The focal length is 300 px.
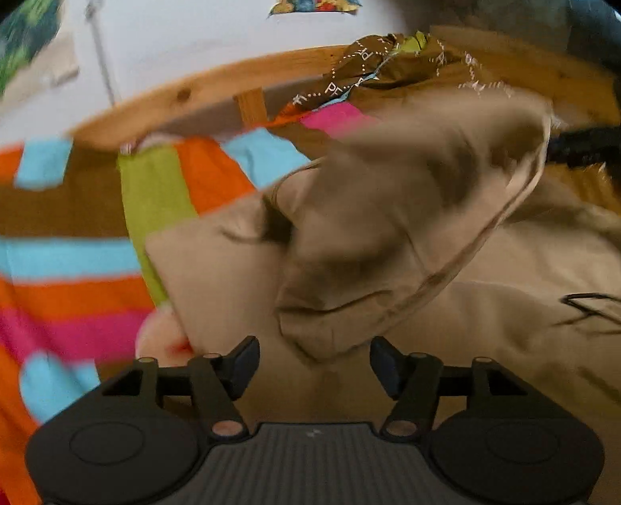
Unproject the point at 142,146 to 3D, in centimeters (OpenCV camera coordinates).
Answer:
(-24.2, -15.6, 35.9)

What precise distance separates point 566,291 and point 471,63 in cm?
49.2

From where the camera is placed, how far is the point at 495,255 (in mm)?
274

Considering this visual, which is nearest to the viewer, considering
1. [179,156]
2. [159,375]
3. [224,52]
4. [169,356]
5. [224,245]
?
[159,375]

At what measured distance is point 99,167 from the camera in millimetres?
256

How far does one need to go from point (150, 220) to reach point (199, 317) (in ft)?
0.407

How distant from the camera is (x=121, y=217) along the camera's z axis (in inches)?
9.75

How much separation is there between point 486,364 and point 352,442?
6.0cm

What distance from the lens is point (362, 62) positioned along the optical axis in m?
0.483

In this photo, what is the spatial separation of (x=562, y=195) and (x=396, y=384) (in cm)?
41.0

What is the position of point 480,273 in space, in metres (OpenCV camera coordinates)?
(0.167, 0.018, 0.258)

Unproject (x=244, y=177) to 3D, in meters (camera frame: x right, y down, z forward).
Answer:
(-0.085, -0.096, 0.368)

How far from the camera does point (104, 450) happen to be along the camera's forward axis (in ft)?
0.133

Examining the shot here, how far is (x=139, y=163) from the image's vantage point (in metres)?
0.289

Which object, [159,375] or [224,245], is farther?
[224,245]

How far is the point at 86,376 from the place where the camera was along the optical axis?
0.136 metres

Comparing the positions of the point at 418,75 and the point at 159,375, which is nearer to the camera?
the point at 159,375

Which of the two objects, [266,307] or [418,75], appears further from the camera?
[418,75]

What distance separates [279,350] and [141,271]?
0.454ft

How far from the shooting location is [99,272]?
0.202m

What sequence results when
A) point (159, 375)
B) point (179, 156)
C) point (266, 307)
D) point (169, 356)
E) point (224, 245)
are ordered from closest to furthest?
point (159, 375)
point (169, 356)
point (266, 307)
point (224, 245)
point (179, 156)

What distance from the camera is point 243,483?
40mm

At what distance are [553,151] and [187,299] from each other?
37.9 cm
